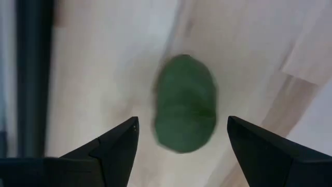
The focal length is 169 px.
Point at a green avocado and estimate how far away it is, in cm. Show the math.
Location: (185, 104)
Endpoints: (156, 103), (215, 103)
Span in the image = 215 − 156 = 59 px
Physical span ≈ 4.1 cm
Distance from the camera = focal length × physical span / span in the image = 169 × 4.1 / 59 = 11.7 cm
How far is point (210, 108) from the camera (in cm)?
11.1
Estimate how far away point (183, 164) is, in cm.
17.6
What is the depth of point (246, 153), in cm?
8.5
